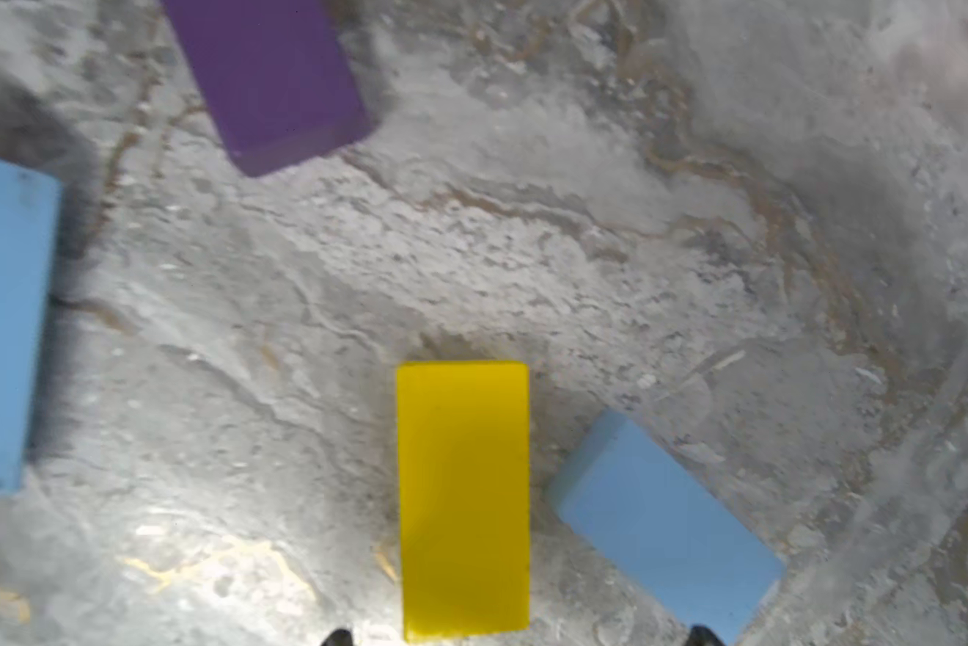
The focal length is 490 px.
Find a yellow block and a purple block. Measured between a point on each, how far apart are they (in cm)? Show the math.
Yellow block: at (466, 539), depth ≈ 11.2 cm
Purple block: at (255, 31), depth ≈ 9.8 cm
Difference in the image plane ≈ 10.6 cm
Depth difference = 11.2 − 9.8 = 1.4 cm
Straight-line distance = √(difference in the image plane² + depth difference²) = √(10.6² + 1.4²) = 10.7 cm
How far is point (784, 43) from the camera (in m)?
0.140
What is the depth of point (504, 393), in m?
0.112
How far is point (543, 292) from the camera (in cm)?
12.9
